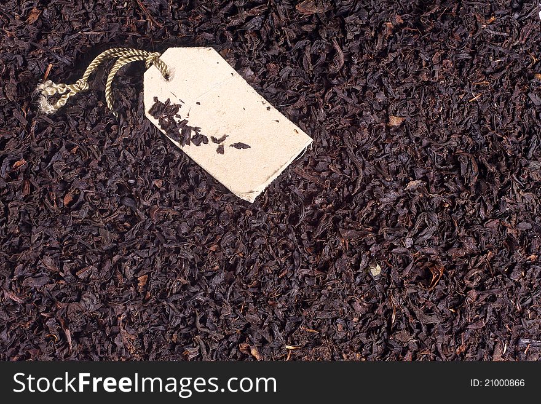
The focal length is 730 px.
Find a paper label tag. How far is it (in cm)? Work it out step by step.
Location: (221, 121)
Endpoints: (152, 66), (280, 171)
Apparent size = sqrt((280 - 152)^2 + (171 - 66)^2) = 166 px
True size ≈ 5.3 cm
Distance from the camera = focal length * true size / apparent size = 730 * 5.3 / 166 = 23.3 cm
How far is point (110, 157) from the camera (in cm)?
23.4
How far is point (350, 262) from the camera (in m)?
0.234
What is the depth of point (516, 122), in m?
0.249
